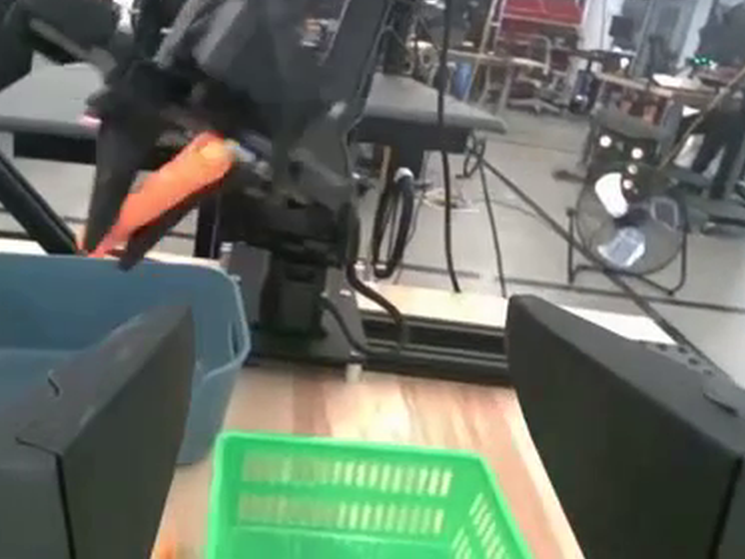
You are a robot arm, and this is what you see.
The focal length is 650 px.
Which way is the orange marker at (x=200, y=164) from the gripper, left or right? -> left
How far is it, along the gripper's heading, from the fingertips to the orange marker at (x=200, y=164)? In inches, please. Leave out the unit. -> 8.3
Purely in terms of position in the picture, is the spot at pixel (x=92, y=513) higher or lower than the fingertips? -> lower
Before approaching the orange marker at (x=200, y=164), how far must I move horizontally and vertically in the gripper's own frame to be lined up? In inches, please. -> left 2.2, down 1.5
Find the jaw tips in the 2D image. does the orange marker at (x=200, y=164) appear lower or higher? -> higher
